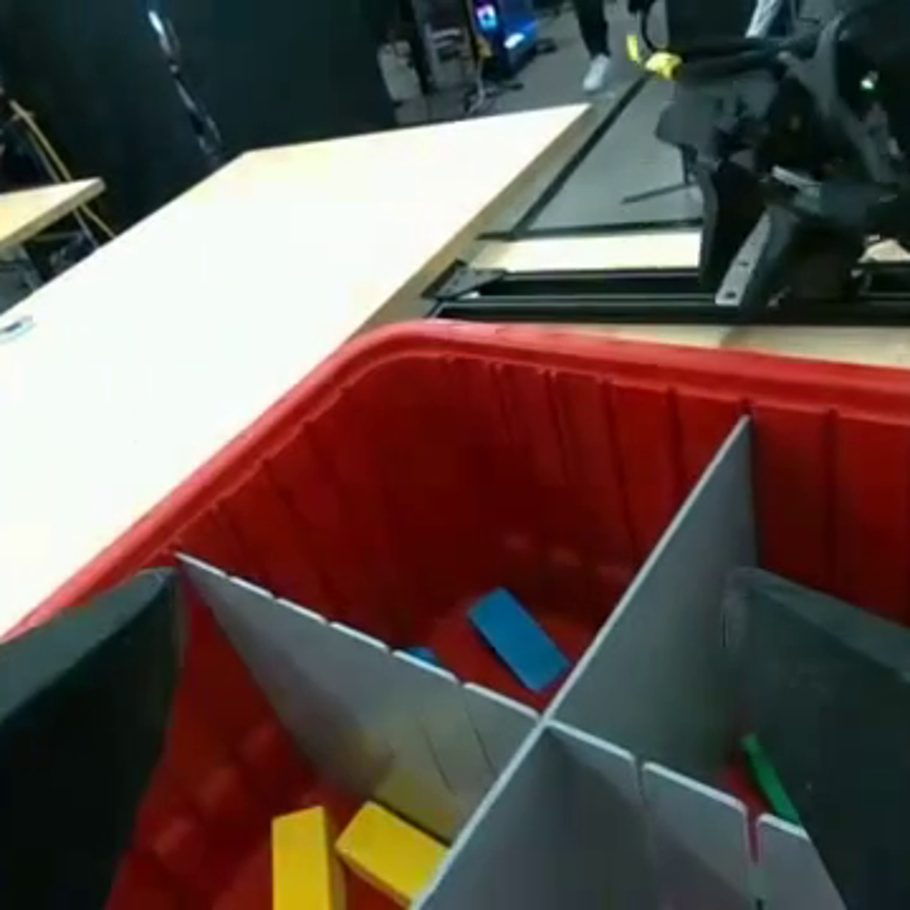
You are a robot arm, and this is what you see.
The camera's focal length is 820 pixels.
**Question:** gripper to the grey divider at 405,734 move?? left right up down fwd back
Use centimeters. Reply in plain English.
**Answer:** To get to the grey divider at 405,734: 0.1 cm to the left, 15.7 cm down and 17.2 cm forward.

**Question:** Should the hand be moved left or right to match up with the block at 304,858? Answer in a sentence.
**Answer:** Pretty sure it's left.

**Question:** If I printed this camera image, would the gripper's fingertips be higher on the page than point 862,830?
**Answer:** Yes.

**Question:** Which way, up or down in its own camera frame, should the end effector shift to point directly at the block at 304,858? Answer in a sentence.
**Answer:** Move down in the image.

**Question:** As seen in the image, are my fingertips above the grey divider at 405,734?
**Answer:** Yes.

